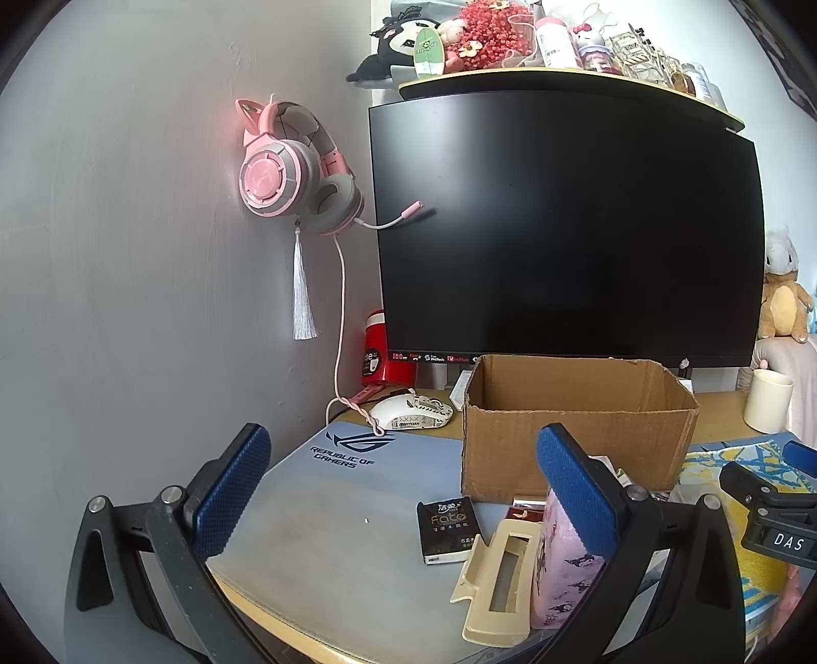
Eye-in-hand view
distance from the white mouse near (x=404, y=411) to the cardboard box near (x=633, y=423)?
29.0 centimetres

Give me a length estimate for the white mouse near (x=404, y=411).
I make the white mouse near (x=404, y=411) about 11.4 centimetres.

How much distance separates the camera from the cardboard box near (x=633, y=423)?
The cardboard box near (x=633, y=423) sits about 19.5 centimetres away.

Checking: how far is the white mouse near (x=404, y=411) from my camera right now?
Close to 41.7 centimetres.

